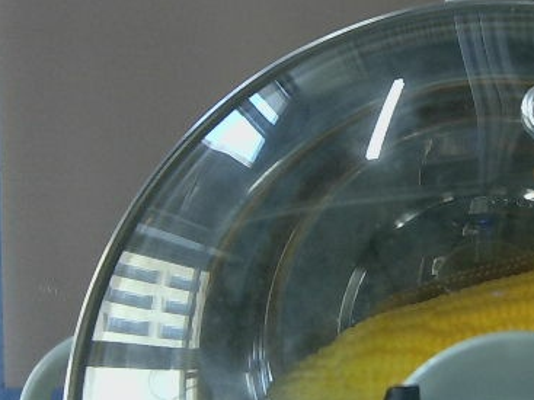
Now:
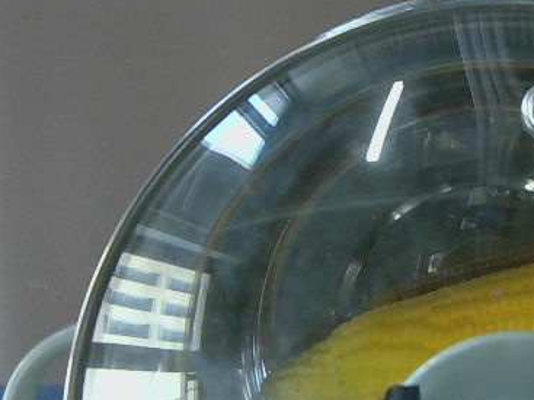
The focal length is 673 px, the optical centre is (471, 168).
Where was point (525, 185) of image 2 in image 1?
[525, 194]
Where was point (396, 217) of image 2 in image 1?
[399, 225]
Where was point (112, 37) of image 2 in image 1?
[123, 48]
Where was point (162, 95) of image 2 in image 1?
[171, 105]
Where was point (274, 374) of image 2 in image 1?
[280, 378]
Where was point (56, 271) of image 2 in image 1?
[66, 276]
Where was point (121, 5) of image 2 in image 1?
[132, 17]
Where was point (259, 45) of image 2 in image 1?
[266, 57]
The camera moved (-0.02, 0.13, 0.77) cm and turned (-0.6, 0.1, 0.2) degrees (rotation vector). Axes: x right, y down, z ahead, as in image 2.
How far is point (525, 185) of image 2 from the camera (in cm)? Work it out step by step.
Match in image 1: (525, 194)
Lens distortion: small
Without the rotation = (525, 194) rotated by (0.6, -0.1, -0.2) degrees = (524, 187)
Parallax in y = 187 − 185 = 2 px, too small to triangulate
Depth by eye ≈ 27.3 cm
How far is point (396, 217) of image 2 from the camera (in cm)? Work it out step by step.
Match in image 1: (399, 225)
Lens distortion: small
Without the rotation = (399, 225) rotated by (0.6, -0.1, -0.2) degrees = (398, 218)
Parallax in x = 398 − 396 = 2 px, too small to triangulate
Depth by eye ≈ 27.7 cm
